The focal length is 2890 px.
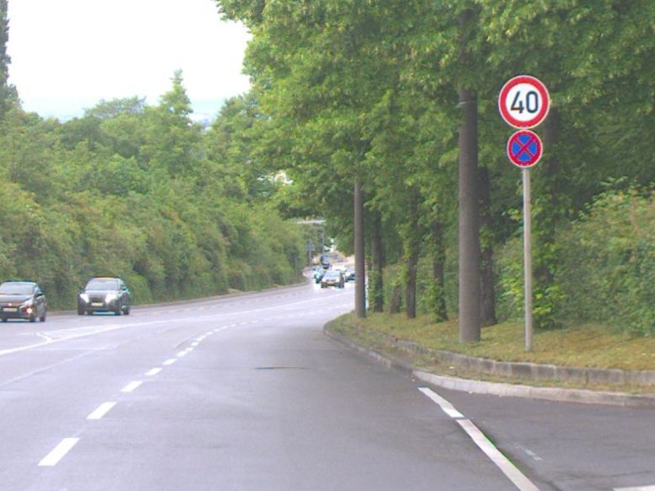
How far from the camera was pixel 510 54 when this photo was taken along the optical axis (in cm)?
3500

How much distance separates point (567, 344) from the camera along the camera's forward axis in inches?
1353

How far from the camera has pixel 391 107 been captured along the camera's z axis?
49.1m

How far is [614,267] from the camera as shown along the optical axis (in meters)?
34.8

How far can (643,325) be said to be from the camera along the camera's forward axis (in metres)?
33.1

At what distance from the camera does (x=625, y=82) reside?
34.2 meters

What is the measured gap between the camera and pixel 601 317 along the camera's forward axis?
1486 inches

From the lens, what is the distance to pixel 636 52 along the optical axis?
34.5 metres

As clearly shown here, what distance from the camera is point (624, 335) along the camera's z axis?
34.0m
